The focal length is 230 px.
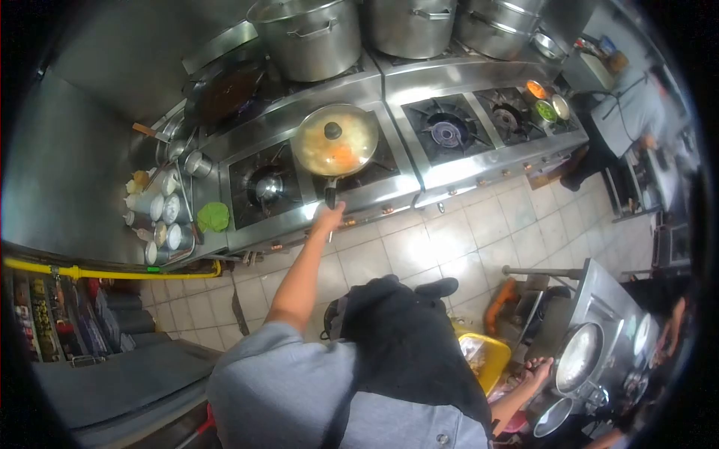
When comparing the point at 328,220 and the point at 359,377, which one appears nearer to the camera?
the point at 359,377

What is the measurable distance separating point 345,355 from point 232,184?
873 mm

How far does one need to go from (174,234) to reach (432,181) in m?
1.084

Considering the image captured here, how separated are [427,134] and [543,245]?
137.7cm

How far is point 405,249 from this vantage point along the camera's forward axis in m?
1.477

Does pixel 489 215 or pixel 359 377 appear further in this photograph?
pixel 489 215

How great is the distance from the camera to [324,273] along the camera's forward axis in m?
1.503

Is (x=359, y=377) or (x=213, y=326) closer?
(x=359, y=377)

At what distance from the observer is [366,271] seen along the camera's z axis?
1484 mm

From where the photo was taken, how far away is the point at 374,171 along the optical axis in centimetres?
80.1

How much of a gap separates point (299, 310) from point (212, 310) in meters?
1.600

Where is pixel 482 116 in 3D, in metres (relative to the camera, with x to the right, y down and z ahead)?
(0.538, -0.450, 0.790)

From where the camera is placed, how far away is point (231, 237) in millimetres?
836

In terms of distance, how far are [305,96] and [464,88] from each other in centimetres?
71.3

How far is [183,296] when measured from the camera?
156.3 cm

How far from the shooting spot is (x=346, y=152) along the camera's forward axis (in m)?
0.740

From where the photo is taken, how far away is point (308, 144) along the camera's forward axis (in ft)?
2.555

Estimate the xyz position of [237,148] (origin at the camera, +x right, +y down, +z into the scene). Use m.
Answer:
(-0.516, -0.328, 0.886)

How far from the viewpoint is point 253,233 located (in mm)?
833

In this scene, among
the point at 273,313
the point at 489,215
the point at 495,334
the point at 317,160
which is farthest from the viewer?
the point at 489,215

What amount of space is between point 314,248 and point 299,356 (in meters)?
0.326

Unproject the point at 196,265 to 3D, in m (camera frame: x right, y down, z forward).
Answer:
(-1.041, 0.279, 1.236)

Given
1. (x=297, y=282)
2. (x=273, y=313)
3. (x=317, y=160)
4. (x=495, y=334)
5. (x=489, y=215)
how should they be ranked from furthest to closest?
1. (x=489, y=215)
2. (x=495, y=334)
3. (x=317, y=160)
4. (x=297, y=282)
5. (x=273, y=313)
